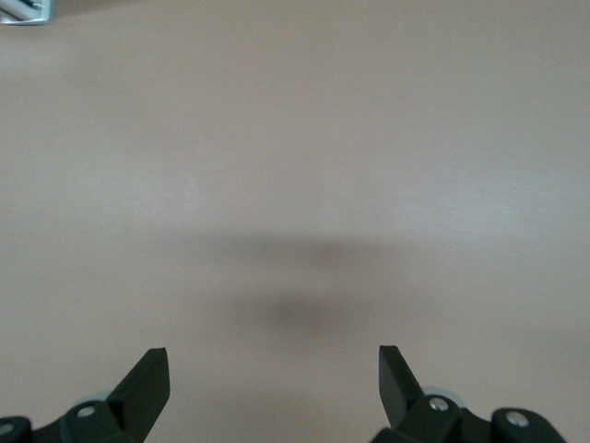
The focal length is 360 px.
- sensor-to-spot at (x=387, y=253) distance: 37.5 centimeters.
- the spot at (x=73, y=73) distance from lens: 46.6 centimeters.
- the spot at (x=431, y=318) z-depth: 36.0 centimeters.
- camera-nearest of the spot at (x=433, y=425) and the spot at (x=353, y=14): The spot at (x=433, y=425).
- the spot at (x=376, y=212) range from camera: 37.9 centimeters.
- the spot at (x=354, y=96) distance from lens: 38.2 centimeters.
